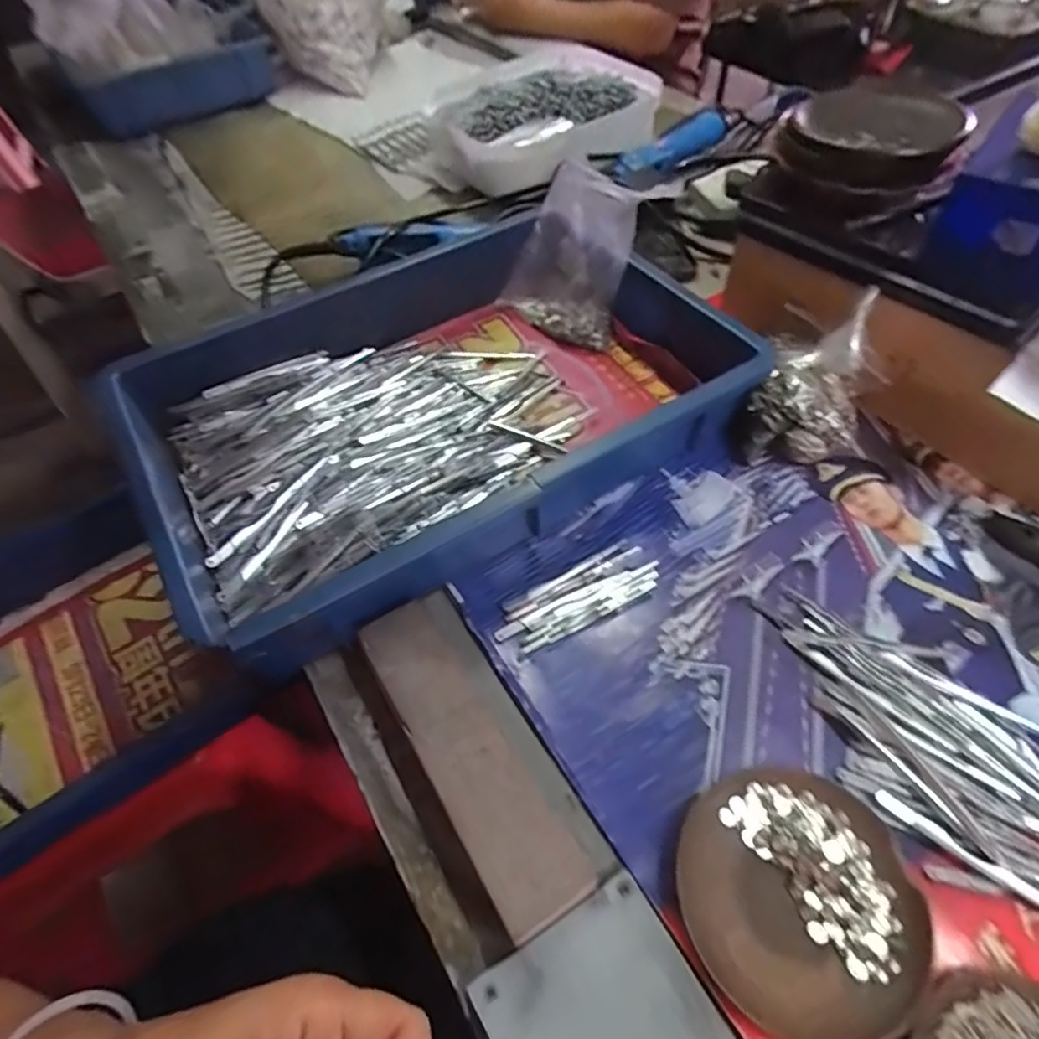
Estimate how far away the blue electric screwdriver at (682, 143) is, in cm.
71.8
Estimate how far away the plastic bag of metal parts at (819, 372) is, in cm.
44.8
